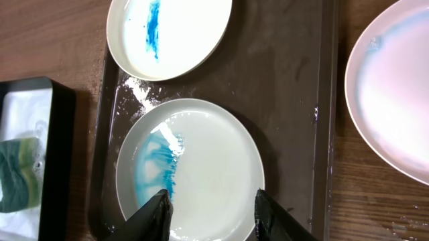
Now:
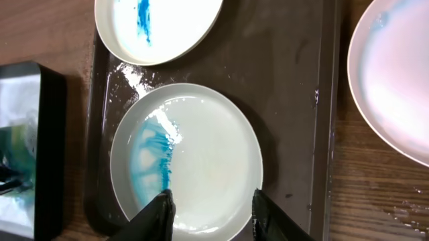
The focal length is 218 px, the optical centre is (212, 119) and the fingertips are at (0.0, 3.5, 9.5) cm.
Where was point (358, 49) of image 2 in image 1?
[355, 69]
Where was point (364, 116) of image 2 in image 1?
[361, 133]
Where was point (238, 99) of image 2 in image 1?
[241, 114]
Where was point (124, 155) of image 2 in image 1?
[129, 166]
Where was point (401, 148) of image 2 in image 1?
[397, 164]
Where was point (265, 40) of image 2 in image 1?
[268, 58]
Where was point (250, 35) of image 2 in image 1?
[254, 53]
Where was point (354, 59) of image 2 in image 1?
[351, 79]
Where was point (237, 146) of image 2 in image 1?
[239, 159]
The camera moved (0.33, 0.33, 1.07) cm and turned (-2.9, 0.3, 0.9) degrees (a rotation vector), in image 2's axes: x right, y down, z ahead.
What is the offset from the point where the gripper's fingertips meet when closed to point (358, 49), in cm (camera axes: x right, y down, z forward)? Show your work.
Same point in image 1: (355, 69)
Lens distortion: small
With the camera's turn undone = (355, 69) rotated by (2.9, -0.3, -0.9) degrees = (354, 55)
Disparity in y = 55 - 49 = 6 px, too small to triangulate
Depth ≈ 19.8 cm
Right of the camera ≈ 13.5 cm
Down from the camera ≈ -6.5 cm
From the fingertips = (right, down, depth) - fingertips = (13.5, -6.5, 19.8) - (0.0, 3.5, 9.5) = (13.5, -10.0, 10.3) cm
Between the fingers? no
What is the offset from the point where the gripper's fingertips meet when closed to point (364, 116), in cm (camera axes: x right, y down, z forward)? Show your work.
Same point in image 1: (361, 133)
Lens distortion: small
With the camera's turn undone = (361, 133) rotated by (2.9, -0.3, -0.9) degrees = (359, 120)
Disparity in x = 359 - 364 = -5 px, too small to triangulate
Depth ≈ 19.0 cm
Right of the camera ≈ 13.4 cm
Down from the camera ≈ -0.3 cm
From the fingertips = (right, down, depth) - fingertips = (13.4, -0.3, 19.0) - (0.0, 3.5, 9.5) = (13.4, -3.8, 9.5) cm
Between the fingers? no
